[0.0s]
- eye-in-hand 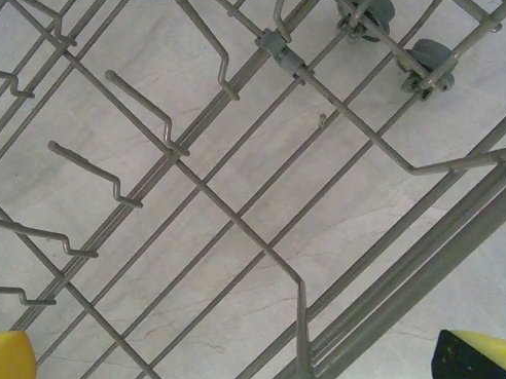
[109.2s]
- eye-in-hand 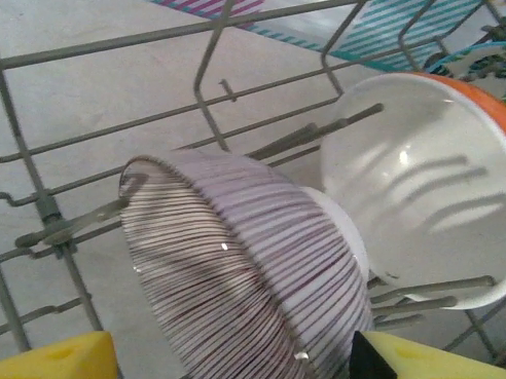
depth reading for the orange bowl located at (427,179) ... 9 inches.
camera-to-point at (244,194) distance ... 4 inches.
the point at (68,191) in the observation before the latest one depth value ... 11 inches.
